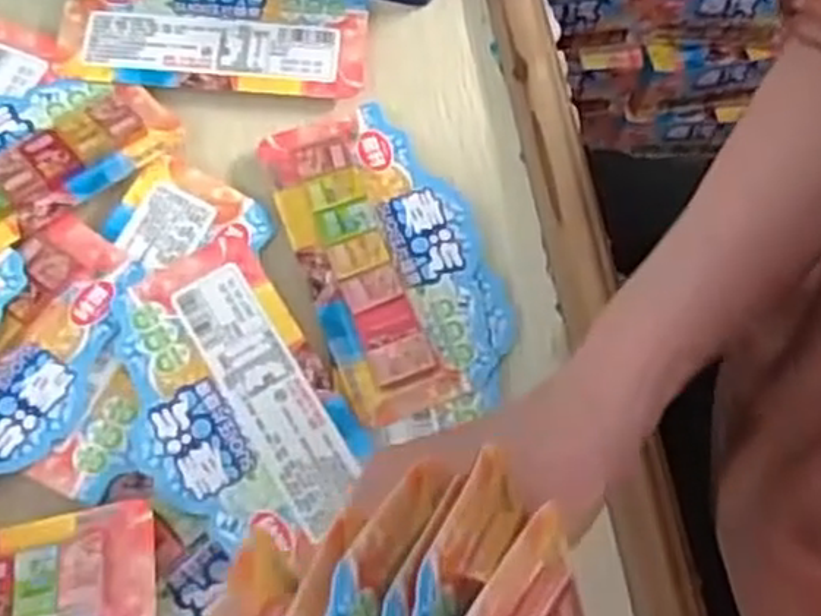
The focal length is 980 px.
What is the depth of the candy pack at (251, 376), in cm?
40.2
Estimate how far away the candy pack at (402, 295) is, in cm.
43.5
